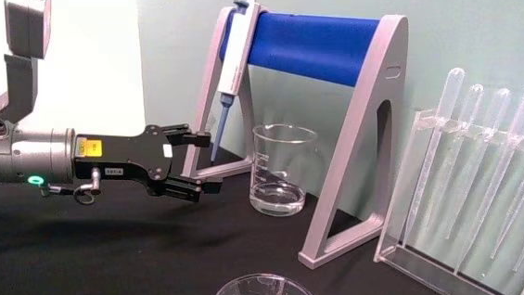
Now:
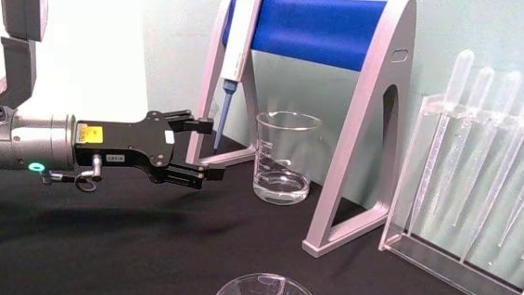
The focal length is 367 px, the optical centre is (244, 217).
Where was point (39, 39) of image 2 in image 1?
[41, 56]
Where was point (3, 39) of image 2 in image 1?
[6, 56]
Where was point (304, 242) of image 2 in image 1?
[300, 254]
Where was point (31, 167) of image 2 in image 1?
[30, 180]
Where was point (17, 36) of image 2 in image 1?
[19, 54]
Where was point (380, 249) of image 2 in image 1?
[375, 260]
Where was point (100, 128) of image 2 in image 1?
[99, 142]
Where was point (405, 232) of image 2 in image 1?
[400, 244]
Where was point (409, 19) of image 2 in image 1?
[401, 36]
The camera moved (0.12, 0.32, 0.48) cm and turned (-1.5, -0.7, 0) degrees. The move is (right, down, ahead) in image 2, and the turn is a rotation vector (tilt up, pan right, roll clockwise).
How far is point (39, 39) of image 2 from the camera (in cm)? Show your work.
In image 1: (41, 56)
Lens distortion: small
With the camera's turn undone = (41, 56) rotated by (1.5, 0.7, 0) degrees = (44, 46)
Shift in y = 46 - 39 = 7 px, too small to triangulate
Depth by eye ~ 26.5 cm
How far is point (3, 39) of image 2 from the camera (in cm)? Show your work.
In image 1: (6, 56)
Lens distortion: small
With the camera's turn undone = (6, 56) rotated by (1.5, 0.7, 0) degrees = (10, 46)
Shift in x = 10 - 3 = 7 px, too small to triangulate
Depth by eye ~ 26.1 cm
